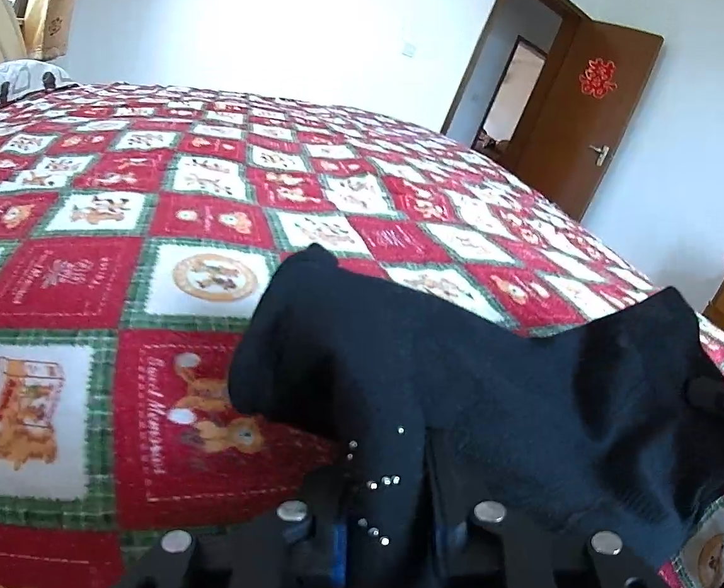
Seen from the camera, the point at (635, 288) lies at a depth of 50cm.
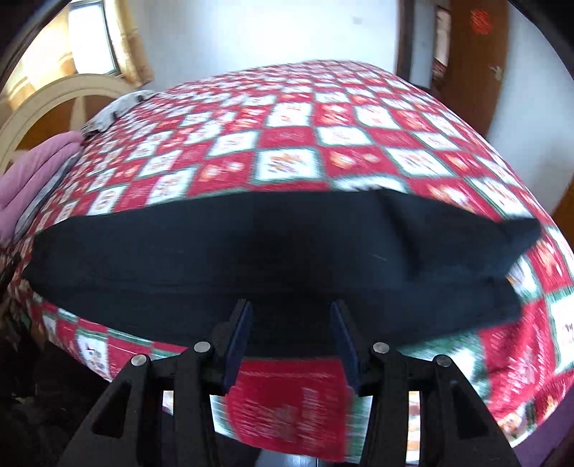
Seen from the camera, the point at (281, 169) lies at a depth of 28cm.
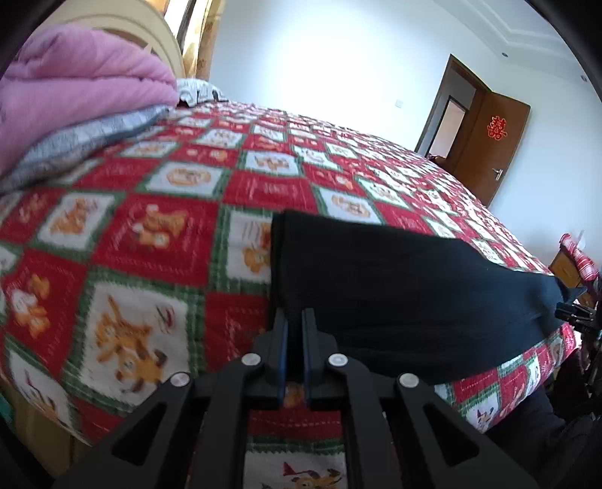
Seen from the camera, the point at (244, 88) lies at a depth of 176cm.
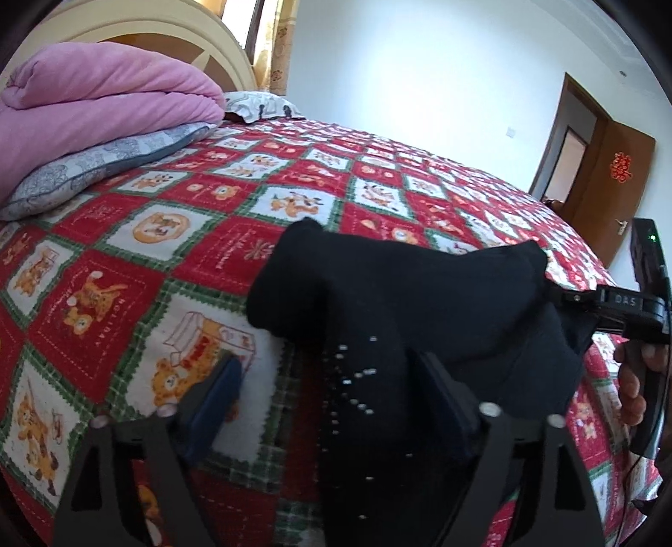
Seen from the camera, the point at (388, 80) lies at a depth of 171cm.
